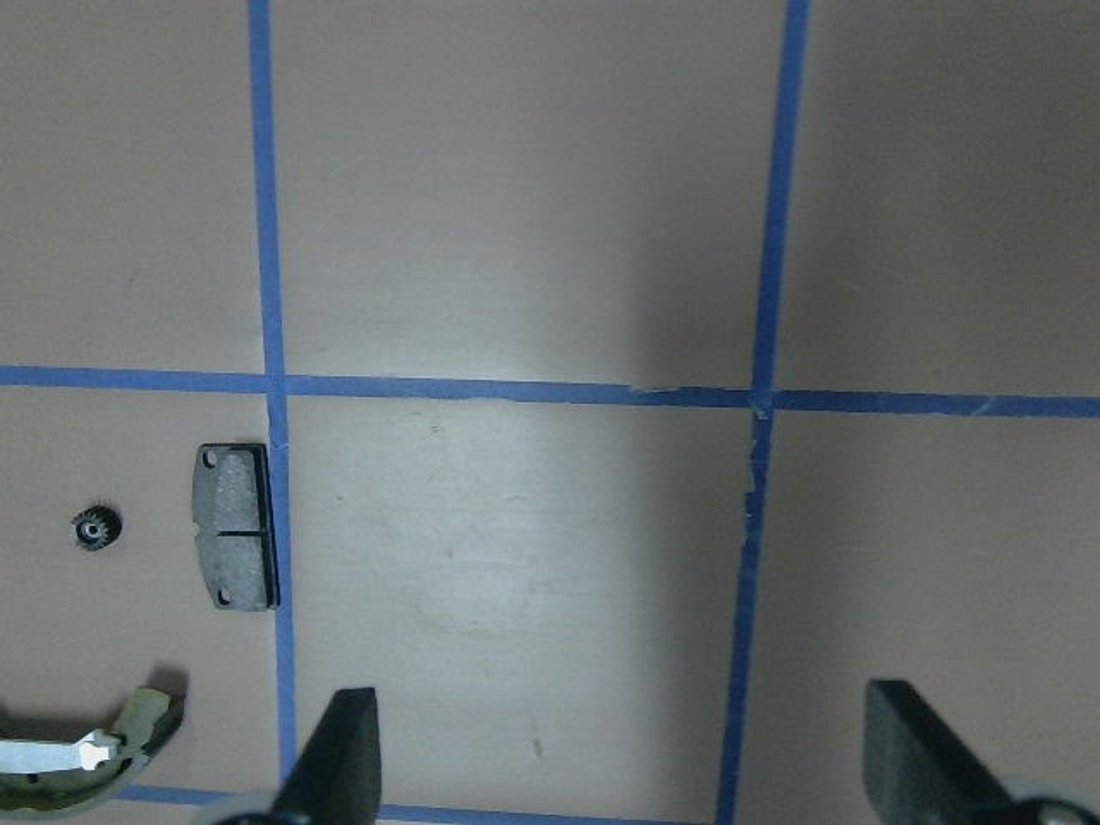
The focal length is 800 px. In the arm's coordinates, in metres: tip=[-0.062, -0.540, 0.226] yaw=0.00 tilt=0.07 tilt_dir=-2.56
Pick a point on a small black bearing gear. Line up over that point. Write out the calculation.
Small black bearing gear: pixel (97, 525)
Going straight down, the gripper lands at: (612, 457)
Error right in the image ≈ -0.265 m
Error up in the image ≈ -0.032 m
Image right, in the arm's axes = (cos(yaw), sin(yaw)) = (cos(0.00), sin(0.00)) = (1.000, 0.000)
Image up, in the arm's axes = (-sin(yaw), cos(yaw)) = (0.000, 1.000)
Move = error right × image right + error up × image up = -0.265 × (1.000, 0.000) + (-0.032) × (0.000, 1.000) = (-0.265, -0.032) m
Goal = tip + move = (-0.062, -0.540) + (-0.265, -0.032) = (-0.327, -0.572) m
Length of the move = √((-0.265)² + (-0.032)²) = 0.267 m
Lined up to begin with (within 0.02 m)? 0.267 ≥ 0.02, so no
